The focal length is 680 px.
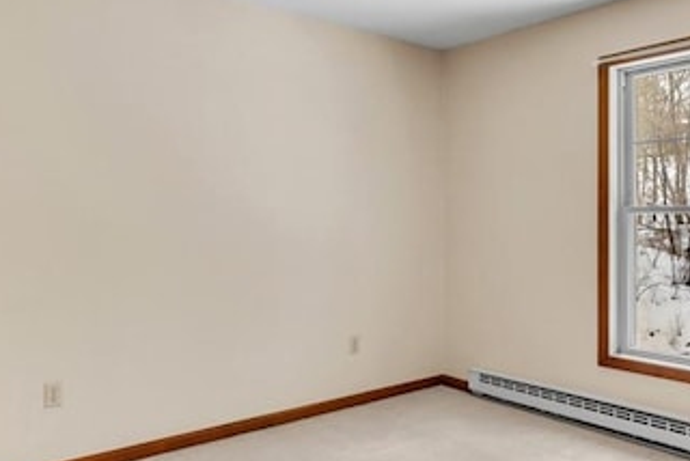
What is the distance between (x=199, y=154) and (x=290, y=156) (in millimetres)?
566

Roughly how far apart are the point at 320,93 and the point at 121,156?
1.27 metres

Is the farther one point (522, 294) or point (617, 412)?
point (522, 294)

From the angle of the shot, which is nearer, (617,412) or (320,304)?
(617,412)

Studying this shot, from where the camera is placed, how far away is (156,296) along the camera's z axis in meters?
3.72

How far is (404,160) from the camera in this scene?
4713 mm

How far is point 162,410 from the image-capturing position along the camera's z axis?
375 centimetres

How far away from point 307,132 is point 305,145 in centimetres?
8

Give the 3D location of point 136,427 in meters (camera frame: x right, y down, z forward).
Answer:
(-1.01, 0.99, 3.66)

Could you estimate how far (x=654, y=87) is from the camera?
3.62 m

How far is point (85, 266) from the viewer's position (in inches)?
138

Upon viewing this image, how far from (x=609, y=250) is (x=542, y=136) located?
2.83ft

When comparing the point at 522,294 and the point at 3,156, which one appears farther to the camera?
the point at 522,294

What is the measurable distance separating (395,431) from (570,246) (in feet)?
4.88

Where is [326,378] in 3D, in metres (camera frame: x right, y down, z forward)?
(-0.09, 0.92, 4.36)

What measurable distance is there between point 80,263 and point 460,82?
2699 millimetres

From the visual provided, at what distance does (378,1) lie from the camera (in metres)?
3.83

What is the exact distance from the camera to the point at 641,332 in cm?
371

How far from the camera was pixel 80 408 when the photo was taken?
138 inches

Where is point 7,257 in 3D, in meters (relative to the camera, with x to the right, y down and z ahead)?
(-1.45, 0.11, 3.30)

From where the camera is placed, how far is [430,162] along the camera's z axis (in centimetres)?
485
